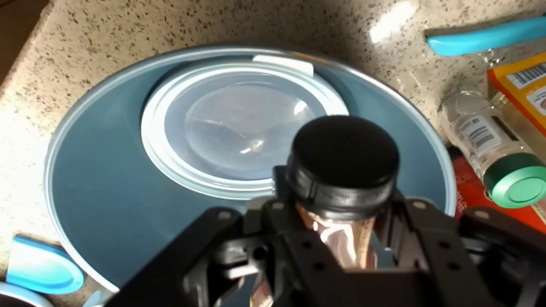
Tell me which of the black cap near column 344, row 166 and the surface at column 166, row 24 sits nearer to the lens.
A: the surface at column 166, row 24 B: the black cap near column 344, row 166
B
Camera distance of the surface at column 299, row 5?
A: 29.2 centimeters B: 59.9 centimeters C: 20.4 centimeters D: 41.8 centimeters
A
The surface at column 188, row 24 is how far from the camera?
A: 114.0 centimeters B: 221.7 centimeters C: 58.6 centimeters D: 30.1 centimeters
D
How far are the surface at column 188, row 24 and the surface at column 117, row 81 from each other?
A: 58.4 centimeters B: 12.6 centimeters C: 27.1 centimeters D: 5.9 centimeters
B
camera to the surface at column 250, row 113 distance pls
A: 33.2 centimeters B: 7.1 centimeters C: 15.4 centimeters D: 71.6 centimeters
A
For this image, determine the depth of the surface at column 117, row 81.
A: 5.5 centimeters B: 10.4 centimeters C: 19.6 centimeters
C
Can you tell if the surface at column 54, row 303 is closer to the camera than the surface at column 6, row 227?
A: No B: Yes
A
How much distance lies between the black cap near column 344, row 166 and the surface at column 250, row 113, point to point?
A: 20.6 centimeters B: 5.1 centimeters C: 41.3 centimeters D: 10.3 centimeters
A
